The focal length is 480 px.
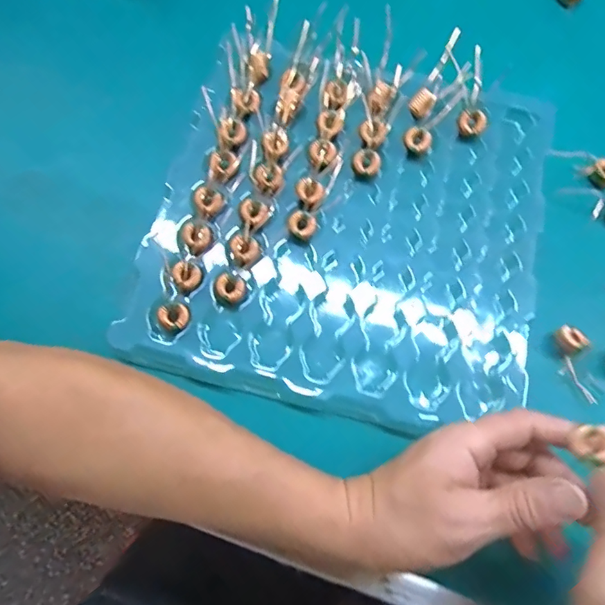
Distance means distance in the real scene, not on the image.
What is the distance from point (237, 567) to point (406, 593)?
0.642 ft

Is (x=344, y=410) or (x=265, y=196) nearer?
(x=344, y=410)

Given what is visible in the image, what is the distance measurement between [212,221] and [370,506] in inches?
8.90

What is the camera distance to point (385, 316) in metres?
0.352

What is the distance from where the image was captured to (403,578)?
30.2 centimetres

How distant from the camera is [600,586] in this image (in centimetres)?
22.4

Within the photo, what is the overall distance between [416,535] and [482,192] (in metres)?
0.266

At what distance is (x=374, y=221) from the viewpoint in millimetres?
376

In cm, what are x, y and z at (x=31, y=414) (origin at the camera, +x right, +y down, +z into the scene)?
(-14.8, 6.1, 26.0)

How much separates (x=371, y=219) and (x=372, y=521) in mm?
218

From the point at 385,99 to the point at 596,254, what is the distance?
0.210 metres

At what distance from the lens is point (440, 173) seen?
1.278ft

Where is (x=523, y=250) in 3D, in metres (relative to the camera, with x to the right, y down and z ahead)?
(0.169, -0.039, 0.364)

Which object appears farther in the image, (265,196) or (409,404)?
(265,196)

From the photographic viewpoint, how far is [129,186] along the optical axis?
673mm

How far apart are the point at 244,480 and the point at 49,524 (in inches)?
34.58

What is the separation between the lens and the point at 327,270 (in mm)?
364

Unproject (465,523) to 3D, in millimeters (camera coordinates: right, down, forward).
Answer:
(84, 113, 244)

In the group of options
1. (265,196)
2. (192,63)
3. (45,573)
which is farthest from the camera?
(45,573)

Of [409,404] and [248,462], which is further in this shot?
[409,404]

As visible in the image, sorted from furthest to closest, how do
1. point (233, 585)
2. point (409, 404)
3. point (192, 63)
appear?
1. point (192, 63)
2. point (233, 585)
3. point (409, 404)

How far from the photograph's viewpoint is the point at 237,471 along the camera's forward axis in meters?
0.268

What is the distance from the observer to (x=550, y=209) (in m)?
0.377
